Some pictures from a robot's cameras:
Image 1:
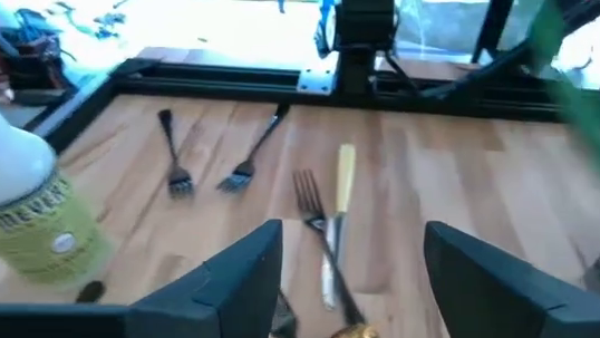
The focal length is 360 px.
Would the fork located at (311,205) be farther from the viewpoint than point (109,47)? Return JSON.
{"result": false}

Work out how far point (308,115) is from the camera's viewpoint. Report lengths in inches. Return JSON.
{"result_in": 21.6}

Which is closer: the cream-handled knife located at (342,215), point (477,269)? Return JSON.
{"result": "point (477,269)"}

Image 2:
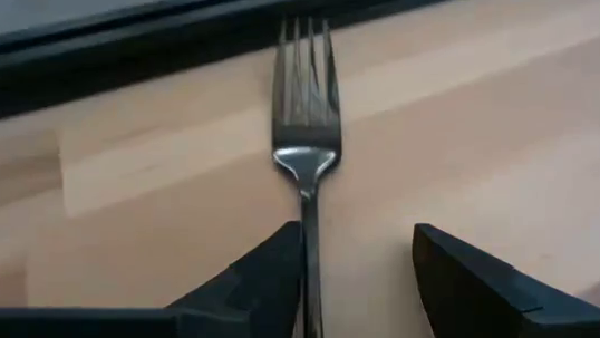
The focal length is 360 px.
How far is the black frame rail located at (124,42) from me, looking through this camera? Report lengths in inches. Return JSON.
{"result_in": 5.5}

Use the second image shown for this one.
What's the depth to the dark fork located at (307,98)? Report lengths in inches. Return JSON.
{"result_in": 5.2}

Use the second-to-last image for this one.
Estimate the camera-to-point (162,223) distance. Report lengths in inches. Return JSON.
{"result_in": 15.3}

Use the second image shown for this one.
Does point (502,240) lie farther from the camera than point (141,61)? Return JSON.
{"result": false}

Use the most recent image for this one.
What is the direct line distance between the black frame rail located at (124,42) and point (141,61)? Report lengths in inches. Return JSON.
{"result_in": 0.4}

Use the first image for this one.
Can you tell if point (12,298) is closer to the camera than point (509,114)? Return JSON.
{"result": true}

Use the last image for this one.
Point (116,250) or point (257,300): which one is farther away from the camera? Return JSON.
{"result": "point (116,250)"}

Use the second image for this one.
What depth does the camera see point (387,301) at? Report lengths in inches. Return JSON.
{"result_in": 3.9}

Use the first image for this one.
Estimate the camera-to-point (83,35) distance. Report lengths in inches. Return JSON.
{"result_in": 106.7}

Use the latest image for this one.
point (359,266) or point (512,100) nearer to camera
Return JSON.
{"result": "point (359,266)"}

